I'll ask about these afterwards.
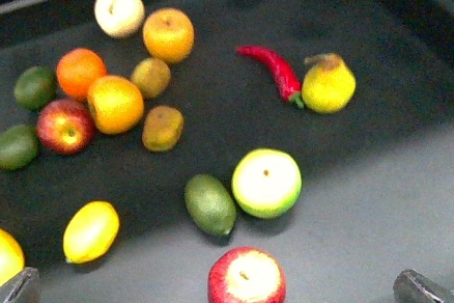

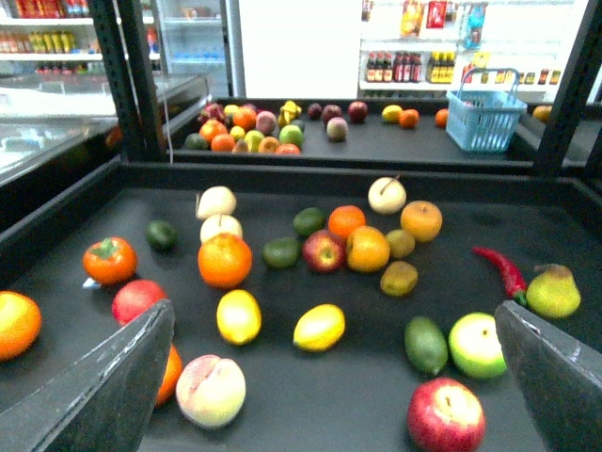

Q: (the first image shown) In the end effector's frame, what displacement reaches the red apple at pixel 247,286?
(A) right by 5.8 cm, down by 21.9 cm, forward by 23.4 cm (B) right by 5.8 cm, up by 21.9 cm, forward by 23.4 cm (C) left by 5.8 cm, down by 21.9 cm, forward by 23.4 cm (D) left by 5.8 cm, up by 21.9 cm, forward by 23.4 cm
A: A
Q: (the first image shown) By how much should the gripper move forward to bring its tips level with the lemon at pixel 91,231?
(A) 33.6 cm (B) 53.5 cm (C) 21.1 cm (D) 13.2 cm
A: A
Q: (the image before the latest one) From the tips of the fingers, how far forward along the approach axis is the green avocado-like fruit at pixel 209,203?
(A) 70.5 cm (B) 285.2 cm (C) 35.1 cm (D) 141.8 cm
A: C
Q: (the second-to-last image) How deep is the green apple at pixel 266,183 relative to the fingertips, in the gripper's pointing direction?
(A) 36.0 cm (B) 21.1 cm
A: A
